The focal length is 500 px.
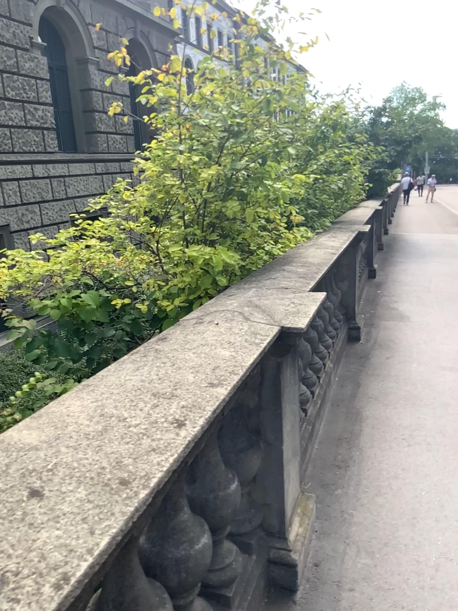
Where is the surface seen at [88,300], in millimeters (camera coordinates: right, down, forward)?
(-774, 11, 2783)

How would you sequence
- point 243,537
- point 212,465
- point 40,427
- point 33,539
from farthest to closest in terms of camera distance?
point 243,537 > point 212,465 > point 40,427 > point 33,539

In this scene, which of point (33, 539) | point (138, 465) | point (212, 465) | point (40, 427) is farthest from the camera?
point (212, 465)

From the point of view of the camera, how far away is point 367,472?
2.61 m

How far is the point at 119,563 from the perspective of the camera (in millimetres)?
1021

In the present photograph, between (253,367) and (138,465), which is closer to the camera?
(138,465)

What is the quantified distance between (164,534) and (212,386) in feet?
1.47

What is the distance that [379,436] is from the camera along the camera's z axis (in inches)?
117

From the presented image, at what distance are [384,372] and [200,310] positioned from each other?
263 centimetres

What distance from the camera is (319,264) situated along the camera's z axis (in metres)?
2.61

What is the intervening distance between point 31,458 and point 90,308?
6.76ft

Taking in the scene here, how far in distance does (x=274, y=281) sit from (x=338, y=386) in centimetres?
180

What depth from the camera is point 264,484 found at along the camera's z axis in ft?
6.19

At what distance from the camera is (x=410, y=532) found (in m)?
2.16

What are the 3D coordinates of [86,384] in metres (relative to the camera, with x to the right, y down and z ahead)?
(-0.31, 0.19, 1.11)

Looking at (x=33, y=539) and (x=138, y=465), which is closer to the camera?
(x=33, y=539)

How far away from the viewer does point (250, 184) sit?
2.60m

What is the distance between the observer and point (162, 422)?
927 millimetres

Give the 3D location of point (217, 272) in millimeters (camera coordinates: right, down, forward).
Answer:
(-54, -133, 2496)

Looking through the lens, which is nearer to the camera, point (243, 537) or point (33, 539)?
point (33, 539)

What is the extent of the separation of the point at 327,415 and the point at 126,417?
252cm

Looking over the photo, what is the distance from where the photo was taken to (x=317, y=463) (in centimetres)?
273

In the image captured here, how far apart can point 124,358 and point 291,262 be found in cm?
155
